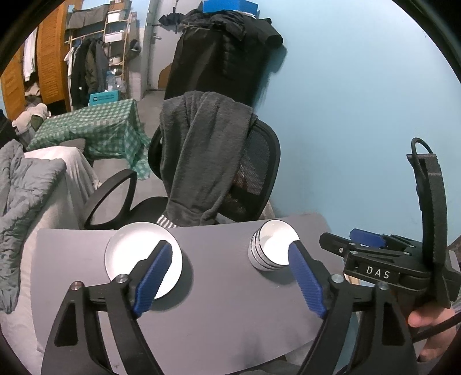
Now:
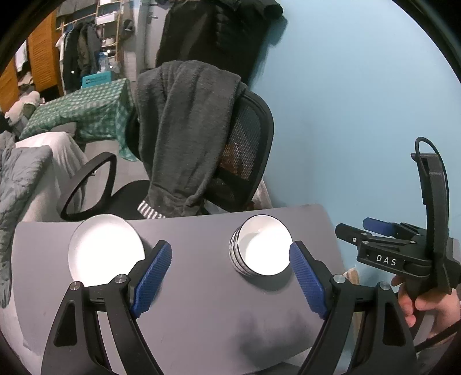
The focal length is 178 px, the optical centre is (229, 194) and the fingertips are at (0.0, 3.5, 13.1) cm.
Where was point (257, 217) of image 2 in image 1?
[271, 221]
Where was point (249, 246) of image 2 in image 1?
[264, 247]
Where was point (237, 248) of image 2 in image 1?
[260, 247]
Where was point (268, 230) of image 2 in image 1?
[280, 232]
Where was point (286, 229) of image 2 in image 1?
[294, 231]
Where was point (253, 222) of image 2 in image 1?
[268, 226]
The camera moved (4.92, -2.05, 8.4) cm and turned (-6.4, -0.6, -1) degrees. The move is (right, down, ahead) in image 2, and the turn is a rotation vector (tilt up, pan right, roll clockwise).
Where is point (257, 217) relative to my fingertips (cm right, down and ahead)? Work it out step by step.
In image 1: (271, 221)
Lens distortion: too large to triangulate
Depth by eye ≈ 31.7 cm
Right of the camera = (x − centre x) × depth / focal length = (257 − 229) × 31.7 / 178 = 5.0 cm
Down from the camera = (y − centre y) × depth / focal length = (217 − 194) × 31.7 / 178 = 4.1 cm
Offset = (right, down, depth) − fingertips = (5.0, 4.1, 31.7) − (0.0, 3.5, 13.1) = (5.0, 0.6, 18.6) cm
Between the fingers? no
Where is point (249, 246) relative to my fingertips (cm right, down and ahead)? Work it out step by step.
In image 1: (264, 247)
Lens distortion: small
With the camera's turn undone = (264, 247) rotated by (6.4, 0.6, 1) degrees = (264, 227)
Shift in y = 227 − 246 = -19 px
Pixels from centre = 227 − 194 = 33 px
Depth = (focal length × move down − pixels from centre × move ahead) / shift = (178 × (-2.05) − 33 × 8.4) / (-19) = (-364.9 − 277.2) / (-19) = -642.1 / (-19) = 33.8 cm
Right of the camera ≈ 3.8 cm
Down from the camera ≈ 10.3 cm
Offset = (right, down, depth) − fingertips = (3.8, 10.3, 33.8) − (0.0, 3.5, 13.1) = (3.8, 6.8, 20.7) cm
Between the fingers? no
